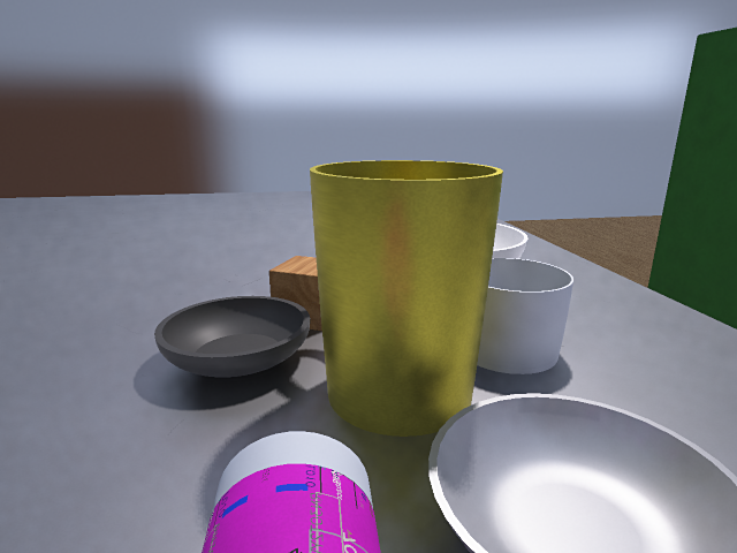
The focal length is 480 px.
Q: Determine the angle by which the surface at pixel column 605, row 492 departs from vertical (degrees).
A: 88
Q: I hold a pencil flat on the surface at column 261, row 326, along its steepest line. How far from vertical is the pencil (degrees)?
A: 54
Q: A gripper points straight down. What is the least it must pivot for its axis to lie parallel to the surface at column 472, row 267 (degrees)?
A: 3
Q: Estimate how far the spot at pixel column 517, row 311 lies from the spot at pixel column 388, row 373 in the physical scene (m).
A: 0.09
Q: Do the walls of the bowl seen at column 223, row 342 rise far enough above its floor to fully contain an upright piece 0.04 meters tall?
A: No.
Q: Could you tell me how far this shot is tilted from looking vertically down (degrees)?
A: 72
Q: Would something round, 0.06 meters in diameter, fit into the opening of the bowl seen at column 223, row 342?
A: Yes.
